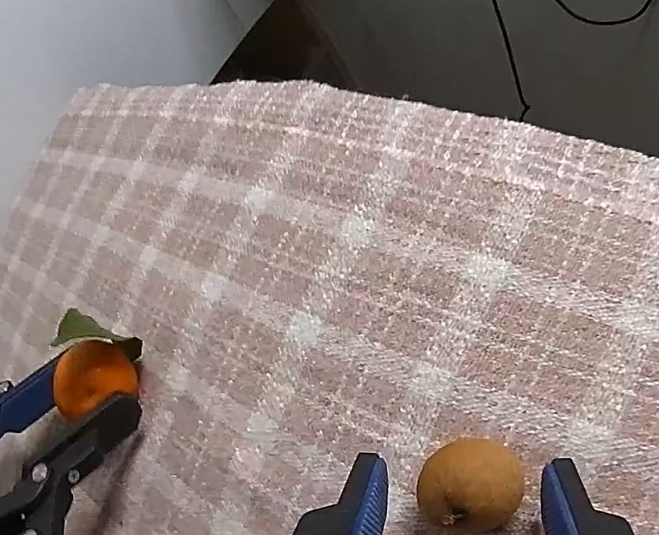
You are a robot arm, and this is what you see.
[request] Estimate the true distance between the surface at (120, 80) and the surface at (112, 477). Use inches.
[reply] 13.7 in
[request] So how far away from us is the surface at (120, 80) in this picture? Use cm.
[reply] 41.0 cm
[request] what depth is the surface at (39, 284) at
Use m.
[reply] 0.272 m
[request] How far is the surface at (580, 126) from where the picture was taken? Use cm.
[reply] 49.7 cm
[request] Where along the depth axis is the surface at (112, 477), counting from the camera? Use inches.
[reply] 7.7 in
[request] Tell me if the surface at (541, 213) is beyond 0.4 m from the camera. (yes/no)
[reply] No
